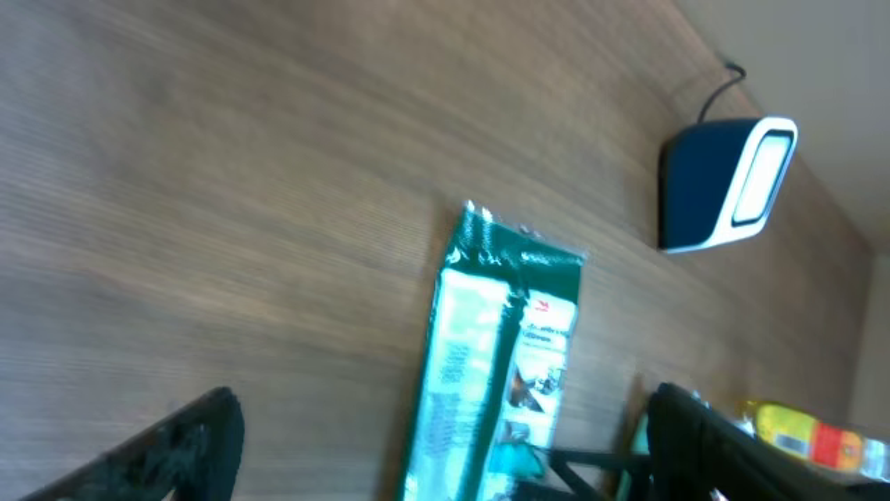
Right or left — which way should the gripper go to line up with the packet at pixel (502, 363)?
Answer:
right
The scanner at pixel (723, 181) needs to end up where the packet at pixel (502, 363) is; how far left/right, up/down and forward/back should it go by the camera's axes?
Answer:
19 centimeters left, 13 centimeters down, 6 centimeters back
